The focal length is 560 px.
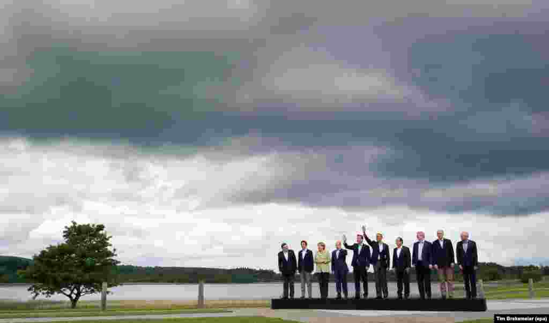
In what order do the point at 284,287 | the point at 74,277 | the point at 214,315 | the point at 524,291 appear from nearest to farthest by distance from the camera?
the point at 214,315 < the point at 284,287 < the point at 74,277 < the point at 524,291

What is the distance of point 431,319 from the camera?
16953mm

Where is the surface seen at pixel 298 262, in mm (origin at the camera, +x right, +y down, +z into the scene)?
(1008, 4165, 23266)

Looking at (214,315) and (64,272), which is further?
(64,272)

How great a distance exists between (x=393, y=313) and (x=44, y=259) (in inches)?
1184

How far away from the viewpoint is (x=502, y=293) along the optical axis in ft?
163

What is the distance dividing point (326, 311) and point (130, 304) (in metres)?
23.3

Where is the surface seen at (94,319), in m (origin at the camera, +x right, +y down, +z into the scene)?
(-6.06, 5.31, 18.91)

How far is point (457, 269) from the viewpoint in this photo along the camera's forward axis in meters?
20.7

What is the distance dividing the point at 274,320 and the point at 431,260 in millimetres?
6499

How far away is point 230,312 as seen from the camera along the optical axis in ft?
72.3

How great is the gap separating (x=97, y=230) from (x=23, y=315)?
21.0m

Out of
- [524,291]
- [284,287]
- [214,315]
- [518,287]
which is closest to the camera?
[214,315]

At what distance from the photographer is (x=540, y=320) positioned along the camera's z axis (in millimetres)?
14977

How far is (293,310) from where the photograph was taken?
71.9 feet

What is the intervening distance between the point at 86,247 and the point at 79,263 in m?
1.27

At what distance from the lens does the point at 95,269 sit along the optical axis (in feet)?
136

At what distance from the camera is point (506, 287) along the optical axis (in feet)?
217

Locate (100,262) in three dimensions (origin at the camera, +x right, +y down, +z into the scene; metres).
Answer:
(-12.82, 7.47, 41.50)

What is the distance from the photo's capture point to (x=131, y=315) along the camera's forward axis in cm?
2131

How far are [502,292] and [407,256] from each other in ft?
115

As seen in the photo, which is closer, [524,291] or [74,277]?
[74,277]
